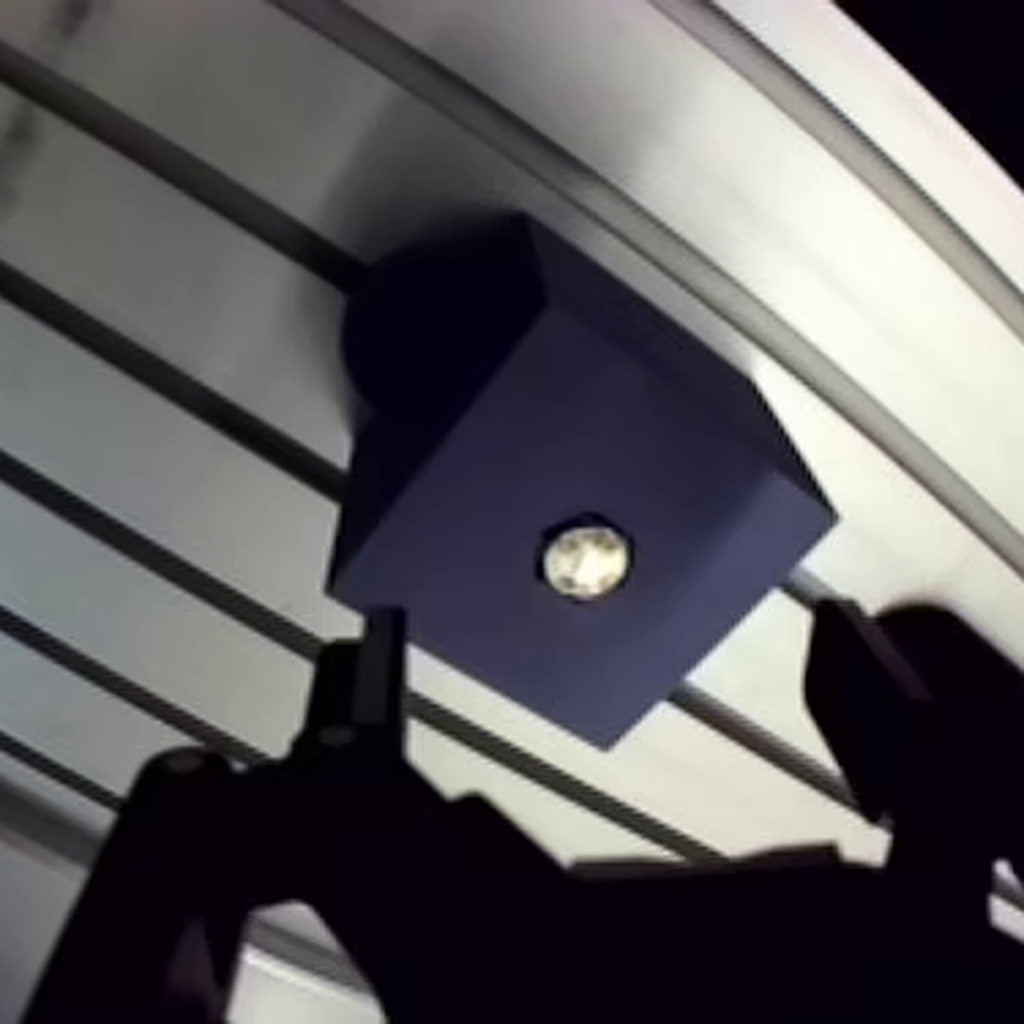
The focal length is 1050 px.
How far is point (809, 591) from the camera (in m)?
0.294
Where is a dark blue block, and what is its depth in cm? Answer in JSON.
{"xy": [566, 416], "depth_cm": 18.9}
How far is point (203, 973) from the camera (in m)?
0.102
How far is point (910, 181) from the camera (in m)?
0.233
